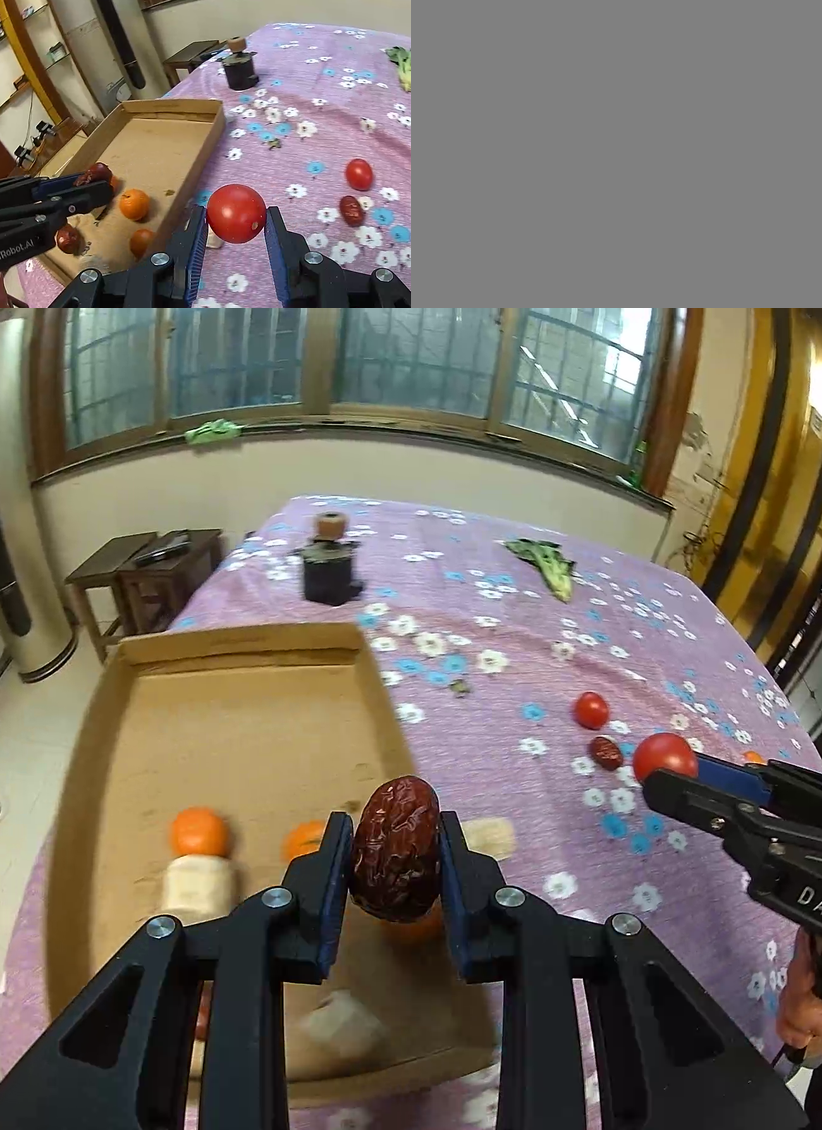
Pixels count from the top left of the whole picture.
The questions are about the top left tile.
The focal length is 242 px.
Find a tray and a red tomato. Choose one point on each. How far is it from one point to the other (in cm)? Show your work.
Tray: at (212, 129), depth ~ 30.8 cm
Red tomato: at (237, 213), depth ~ 10.8 cm
Gap in the image plane ~ 6.4 cm
Depth gap = 30.8 - 10.8 = 20.0 cm
Total distance = sqrt(gap in the image plane**2 + depth gap**2) = sqrt(6.4**2 + 20.0**2) = 21.0 cm
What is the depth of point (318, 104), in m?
0.32
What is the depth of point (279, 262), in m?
0.08
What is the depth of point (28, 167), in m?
1.30
